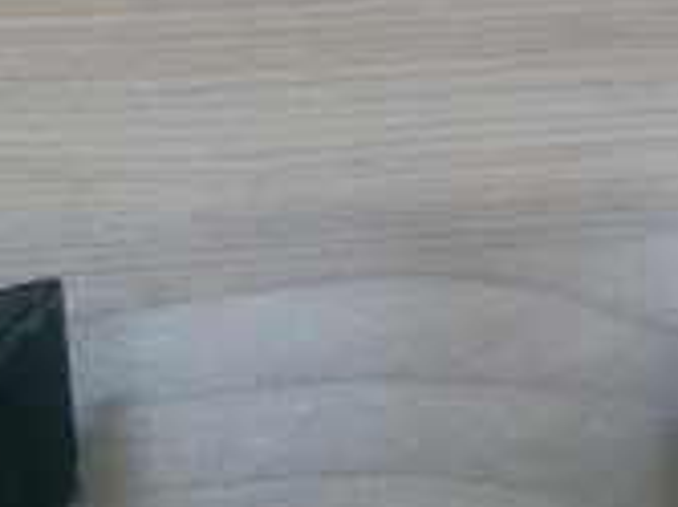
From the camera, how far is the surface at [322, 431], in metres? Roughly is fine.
0.10 metres.

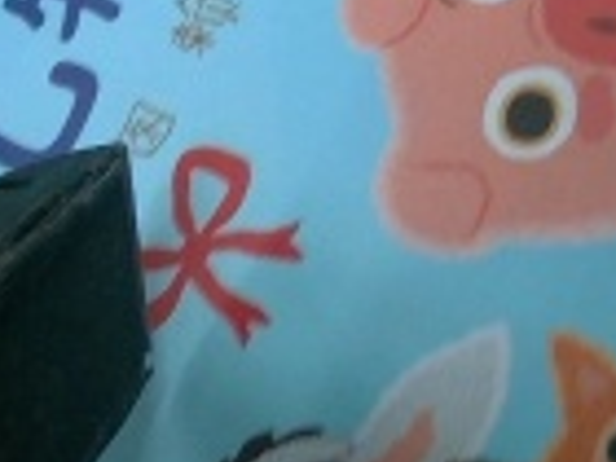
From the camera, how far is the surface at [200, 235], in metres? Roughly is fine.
0.10 metres.

